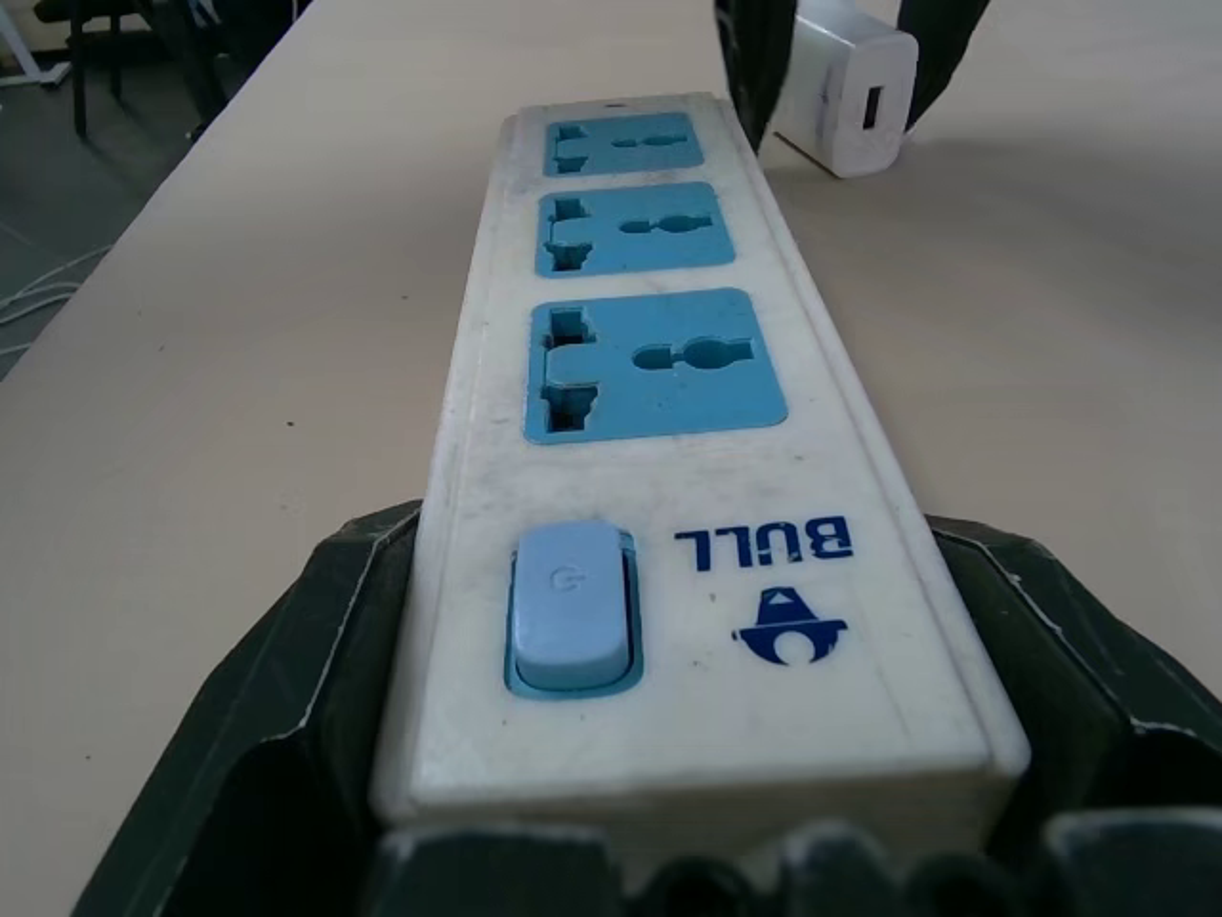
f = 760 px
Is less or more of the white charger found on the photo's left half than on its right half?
Less.
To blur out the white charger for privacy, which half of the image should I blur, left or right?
Right.
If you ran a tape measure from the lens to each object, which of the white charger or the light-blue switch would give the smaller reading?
The light-blue switch.
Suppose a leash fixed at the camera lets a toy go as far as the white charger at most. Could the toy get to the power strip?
Yes.
